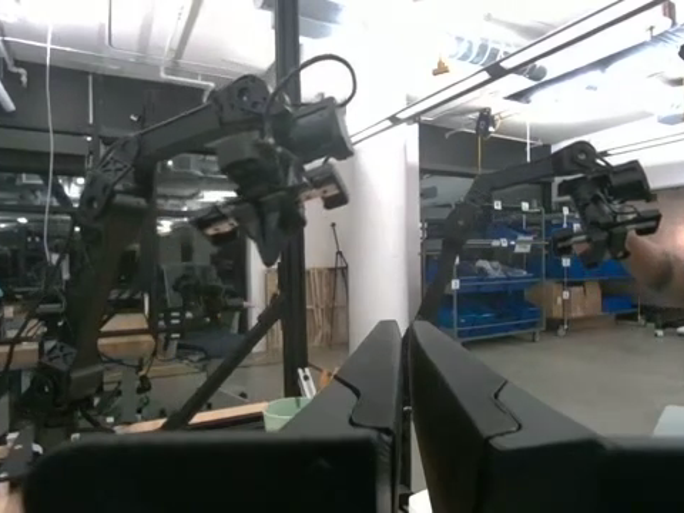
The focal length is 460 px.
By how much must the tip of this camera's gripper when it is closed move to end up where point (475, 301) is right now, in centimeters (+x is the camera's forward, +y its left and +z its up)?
(531.1, -157.7, -51.6)

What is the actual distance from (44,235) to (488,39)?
3.872 m

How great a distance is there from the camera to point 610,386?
351.8cm

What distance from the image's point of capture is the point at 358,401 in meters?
0.067

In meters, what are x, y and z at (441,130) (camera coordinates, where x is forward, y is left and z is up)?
(5.225, -1.136, 1.439)

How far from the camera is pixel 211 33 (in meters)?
3.661

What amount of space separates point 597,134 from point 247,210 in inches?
221.03

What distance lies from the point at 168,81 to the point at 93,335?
4284 mm

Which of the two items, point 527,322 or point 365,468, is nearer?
point 365,468

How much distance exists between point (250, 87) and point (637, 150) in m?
5.646

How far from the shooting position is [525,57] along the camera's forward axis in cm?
253.2

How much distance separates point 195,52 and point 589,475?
4.414 metres

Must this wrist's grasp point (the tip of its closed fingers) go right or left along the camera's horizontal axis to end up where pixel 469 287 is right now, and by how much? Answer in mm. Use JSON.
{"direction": "right", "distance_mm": 1491}

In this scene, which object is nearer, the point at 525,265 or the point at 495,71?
the point at 495,71

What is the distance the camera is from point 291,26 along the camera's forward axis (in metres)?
0.927

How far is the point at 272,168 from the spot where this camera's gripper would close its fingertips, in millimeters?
447

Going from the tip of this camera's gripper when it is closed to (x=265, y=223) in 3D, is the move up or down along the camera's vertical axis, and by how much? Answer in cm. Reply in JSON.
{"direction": "up", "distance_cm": 5.7}

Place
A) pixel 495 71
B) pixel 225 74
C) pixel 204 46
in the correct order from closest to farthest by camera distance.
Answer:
pixel 495 71 < pixel 204 46 < pixel 225 74

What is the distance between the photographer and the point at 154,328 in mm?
2107

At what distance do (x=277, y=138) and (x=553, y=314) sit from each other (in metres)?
5.668

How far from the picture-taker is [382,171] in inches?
173.35

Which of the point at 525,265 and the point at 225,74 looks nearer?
the point at 225,74

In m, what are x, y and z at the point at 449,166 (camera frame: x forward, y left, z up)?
(5.229, -1.236, 1.034)

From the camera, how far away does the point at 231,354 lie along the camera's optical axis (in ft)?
2.545

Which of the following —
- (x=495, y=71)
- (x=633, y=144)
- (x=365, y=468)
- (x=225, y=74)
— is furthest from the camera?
(x=633, y=144)

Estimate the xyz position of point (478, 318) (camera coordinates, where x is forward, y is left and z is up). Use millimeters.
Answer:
(5417, -1629, -741)

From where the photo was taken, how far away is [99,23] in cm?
358.5
